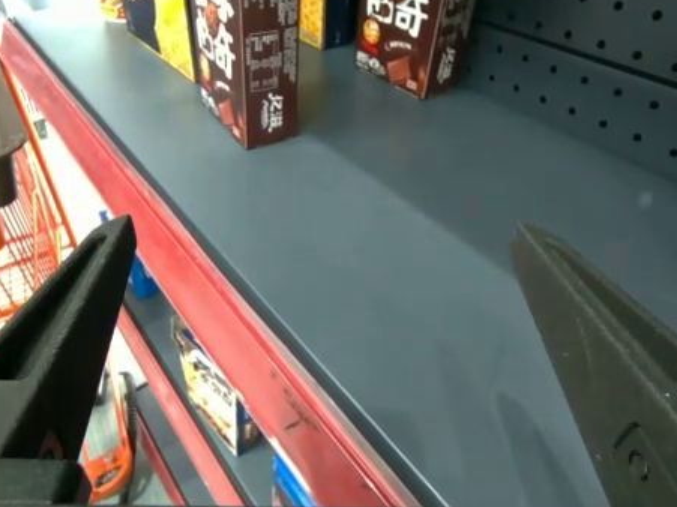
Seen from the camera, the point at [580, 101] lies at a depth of 384 mm.
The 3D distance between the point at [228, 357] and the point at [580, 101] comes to 317 mm.
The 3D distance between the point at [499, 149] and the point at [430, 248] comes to 127 mm.
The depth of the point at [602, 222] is 327 mm.
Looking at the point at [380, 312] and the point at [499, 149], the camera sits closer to the point at [380, 312].
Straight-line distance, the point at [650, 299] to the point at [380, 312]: 150 mm.
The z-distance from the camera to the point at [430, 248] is 301 mm.
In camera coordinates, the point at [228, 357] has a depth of 277 mm.
